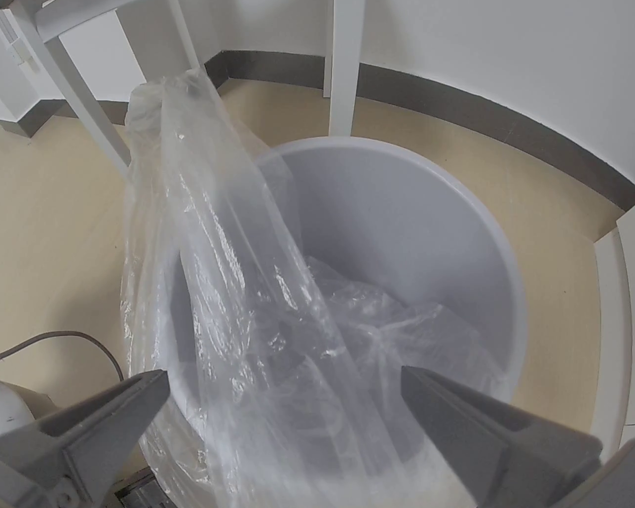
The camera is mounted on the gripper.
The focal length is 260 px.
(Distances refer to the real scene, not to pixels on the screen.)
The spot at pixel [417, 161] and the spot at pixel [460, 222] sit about 0.06 m from each other.
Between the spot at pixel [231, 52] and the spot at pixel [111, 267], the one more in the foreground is the spot at pixel [111, 267].
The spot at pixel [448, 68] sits 0.47 m from the camera.
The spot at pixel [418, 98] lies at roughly 0.55 m from the camera.
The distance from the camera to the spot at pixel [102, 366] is 0.31 m.
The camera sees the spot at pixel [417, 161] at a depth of 0.18 m.
